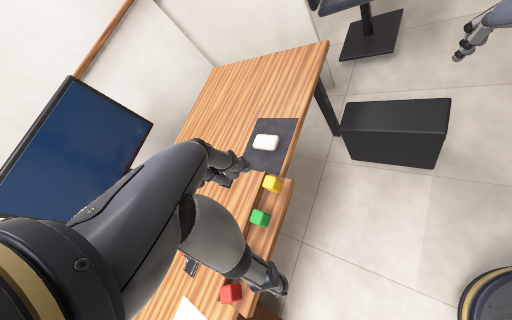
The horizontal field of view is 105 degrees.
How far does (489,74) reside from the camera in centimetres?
115.1

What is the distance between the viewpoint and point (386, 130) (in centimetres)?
90.9

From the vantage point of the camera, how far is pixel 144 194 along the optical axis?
0.081m

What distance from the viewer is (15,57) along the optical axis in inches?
69.13

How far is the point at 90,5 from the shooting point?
208.5 cm

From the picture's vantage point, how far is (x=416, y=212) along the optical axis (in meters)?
1.076

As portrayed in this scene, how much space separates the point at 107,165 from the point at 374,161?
1494 millimetres

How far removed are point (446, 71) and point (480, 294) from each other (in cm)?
127.9

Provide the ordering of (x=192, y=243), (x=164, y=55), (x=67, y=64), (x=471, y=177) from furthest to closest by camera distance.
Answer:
(x=67, y=64) → (x=164, y=55) → (x=471, y=177) → (x=192, y=243)

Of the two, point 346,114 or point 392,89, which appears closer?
point 346,114

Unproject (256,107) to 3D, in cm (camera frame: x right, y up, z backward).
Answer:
(0.3, 26.6, -100.2)

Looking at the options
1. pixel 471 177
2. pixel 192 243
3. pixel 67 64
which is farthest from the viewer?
pixel 67 64

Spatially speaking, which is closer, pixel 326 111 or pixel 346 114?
pixel 346 114

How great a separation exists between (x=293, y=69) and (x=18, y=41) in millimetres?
2498

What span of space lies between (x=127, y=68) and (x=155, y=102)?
0.284 metres

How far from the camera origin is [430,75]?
4.346 feet

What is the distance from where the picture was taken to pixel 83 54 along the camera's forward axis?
6.868 feet

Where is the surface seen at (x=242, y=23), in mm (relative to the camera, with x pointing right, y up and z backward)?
(-97, 984, -1427)

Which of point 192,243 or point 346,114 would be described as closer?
point 192,243

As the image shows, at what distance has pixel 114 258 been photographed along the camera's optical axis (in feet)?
0.203

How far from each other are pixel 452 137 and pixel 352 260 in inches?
35.51

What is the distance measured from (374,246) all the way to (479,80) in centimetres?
115.5

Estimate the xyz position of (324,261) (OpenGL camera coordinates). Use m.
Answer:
(0.421, -0.623, -1.216)
